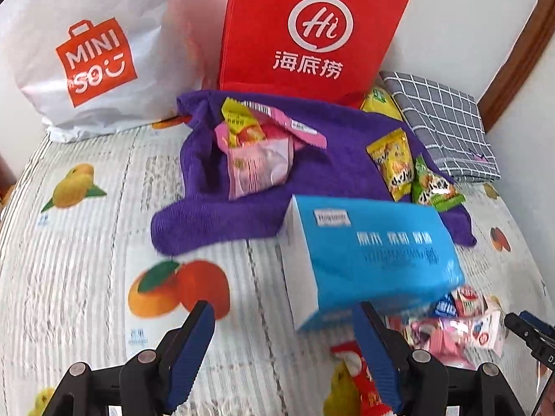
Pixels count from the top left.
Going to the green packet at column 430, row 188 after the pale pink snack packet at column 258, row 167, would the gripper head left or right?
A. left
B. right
B
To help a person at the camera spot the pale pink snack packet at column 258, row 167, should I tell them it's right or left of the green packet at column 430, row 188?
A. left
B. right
A
